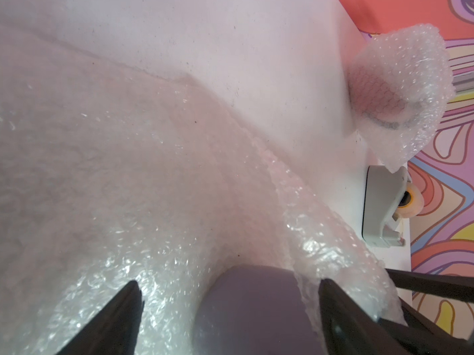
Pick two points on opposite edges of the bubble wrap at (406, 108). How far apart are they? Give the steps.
Actual span ≈ 13.9 cm
Opposite edges: (387, 33), (418, 151)
Span in pixels = √((418 − 387)² + (151 − 33)²) = 122 px
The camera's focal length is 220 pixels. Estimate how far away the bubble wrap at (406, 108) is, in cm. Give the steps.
Depth = focal length × actual span ÷ span in pixels = 220 × 13.9 ÷ 122 = 25.1 cm
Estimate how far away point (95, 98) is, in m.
0.115
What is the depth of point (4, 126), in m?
0.093
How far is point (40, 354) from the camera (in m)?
0.095
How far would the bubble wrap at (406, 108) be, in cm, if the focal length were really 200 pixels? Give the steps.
Depth = focal length × actual span ÷ span in pixels = 200 × 13.9 ÷ 122 = 22.8 cm
